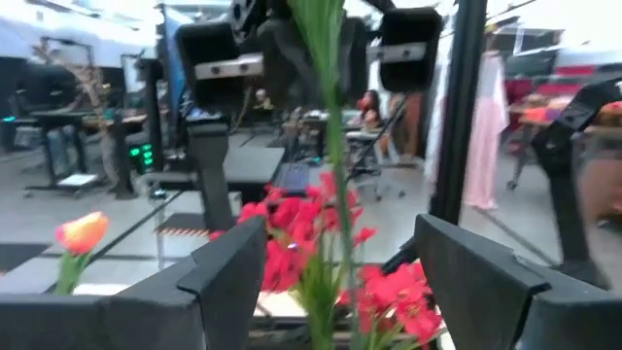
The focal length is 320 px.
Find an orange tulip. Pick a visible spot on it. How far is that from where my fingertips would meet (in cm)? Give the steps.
Where the fingertips would meet: at (342, 233), depth ~ 11.0 cm
Orange tulip: at (81, 232), depth ~ 31.9 cm
Forward = object depth - fingertip depth = 31.9 - 11.0 = 20.9 cm
Right of the fingertips ~ -24.8 cm
Down from the fingertips ~ 3.7 cm
Straight-line distance = sqrt(forward**2 + right**2 + down**2) = sqrt(20.9**2 + (-24.8)**2 + 3.7**2) = 32.6 cm
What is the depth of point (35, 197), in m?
3.710
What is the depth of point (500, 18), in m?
4.473
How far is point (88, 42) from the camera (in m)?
4.562
